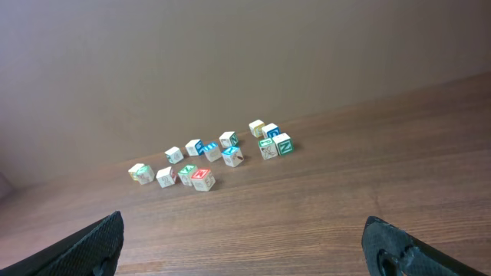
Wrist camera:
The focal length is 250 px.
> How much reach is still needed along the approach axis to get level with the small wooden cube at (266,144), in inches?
14.3 inches.
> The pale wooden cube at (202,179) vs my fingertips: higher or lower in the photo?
Higher.
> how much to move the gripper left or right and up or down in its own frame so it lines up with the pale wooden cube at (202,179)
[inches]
Left 3.0 inches, then down 7.4 inches.
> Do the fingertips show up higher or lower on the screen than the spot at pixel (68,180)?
Lower.
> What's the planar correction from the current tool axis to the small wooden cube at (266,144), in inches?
Right 1.7 inches, then down 5.6 inches.
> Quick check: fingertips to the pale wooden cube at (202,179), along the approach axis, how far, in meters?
0.310 meters.
